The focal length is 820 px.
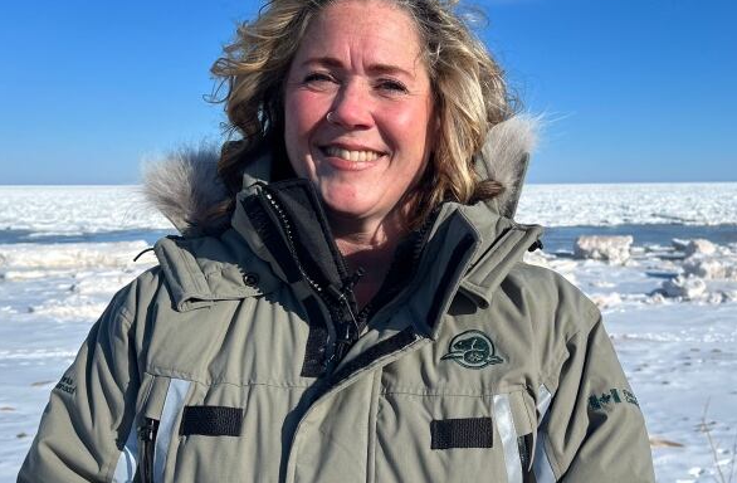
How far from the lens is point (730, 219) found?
29.6 metres

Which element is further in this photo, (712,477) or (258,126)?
(712,477)

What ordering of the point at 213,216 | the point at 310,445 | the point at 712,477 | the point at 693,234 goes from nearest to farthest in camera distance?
the point at 310,445 → the point at 213,216 → the point at 712,477 → the point at 693,234

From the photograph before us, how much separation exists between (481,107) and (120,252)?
543 inches

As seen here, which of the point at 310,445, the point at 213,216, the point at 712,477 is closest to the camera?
the point at 310,445

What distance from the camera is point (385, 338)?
5.67 feet

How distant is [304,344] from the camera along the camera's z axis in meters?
1.76

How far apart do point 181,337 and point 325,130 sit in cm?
57

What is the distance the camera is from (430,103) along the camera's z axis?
6.63ft

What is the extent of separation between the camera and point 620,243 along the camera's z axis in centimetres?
1535

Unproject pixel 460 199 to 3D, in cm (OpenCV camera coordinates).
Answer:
(23, -11, 206)

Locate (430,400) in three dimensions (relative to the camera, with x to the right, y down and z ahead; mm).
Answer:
(127, 323, 1678)

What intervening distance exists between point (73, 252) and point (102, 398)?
1392 cm

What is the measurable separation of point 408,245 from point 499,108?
543mm

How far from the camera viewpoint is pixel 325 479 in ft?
5.29

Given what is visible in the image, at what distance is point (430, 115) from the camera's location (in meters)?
2.03

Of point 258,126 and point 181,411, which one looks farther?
point 258,126

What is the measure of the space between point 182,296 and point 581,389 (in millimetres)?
862

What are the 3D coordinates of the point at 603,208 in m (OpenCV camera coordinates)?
(11.35, -1.62, 39.55)

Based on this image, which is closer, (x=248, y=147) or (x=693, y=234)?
(x=248, y=147)

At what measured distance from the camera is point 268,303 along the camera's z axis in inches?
72.1

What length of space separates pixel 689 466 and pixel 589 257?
1085cm

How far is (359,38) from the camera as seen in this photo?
1910 mm
